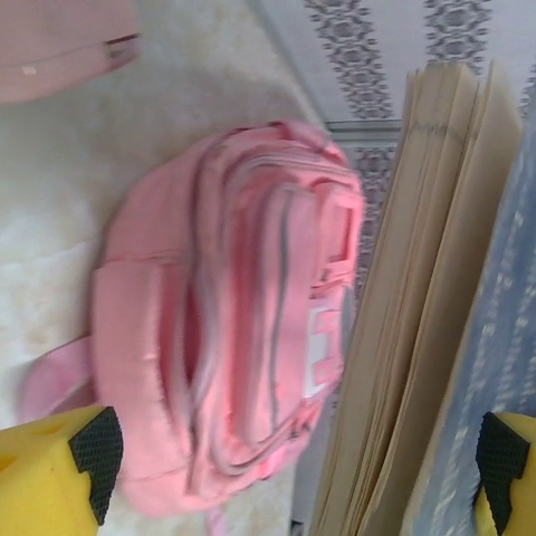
Query: What's the lateral misalignment of the book relative to the jaws?
a) left: 4.6 centimeters b) right: 4.6 centimeters
Result: b) right: 4.6 centimeters
Query: Along the direction of approach, how far does the book lie ahead of the tips?
a) 3.4 centimeters b) 6.7 centimeters
Result: a) 3.4 centimeters
